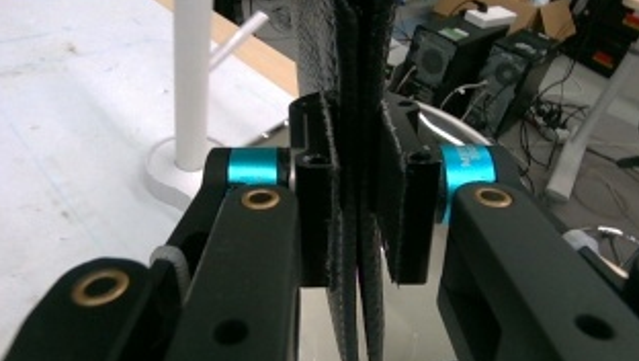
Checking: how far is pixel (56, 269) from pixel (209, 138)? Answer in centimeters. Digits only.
14.1
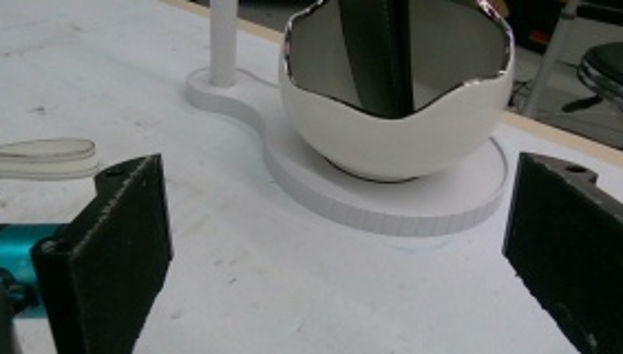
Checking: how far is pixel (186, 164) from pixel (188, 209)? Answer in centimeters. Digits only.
4.6
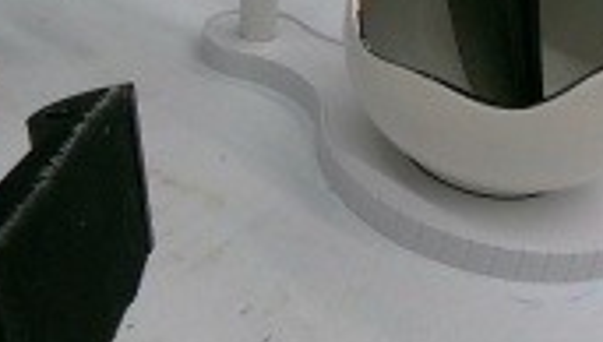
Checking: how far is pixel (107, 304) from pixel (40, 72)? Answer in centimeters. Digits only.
31.2
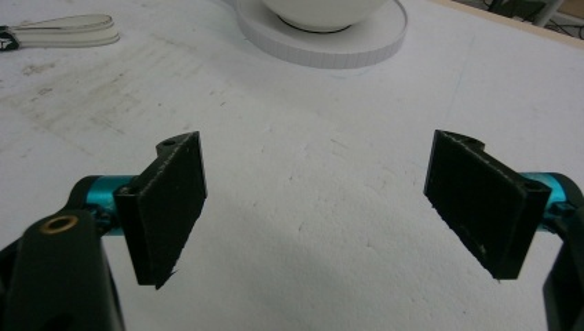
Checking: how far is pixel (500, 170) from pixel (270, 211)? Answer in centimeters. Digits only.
11.5
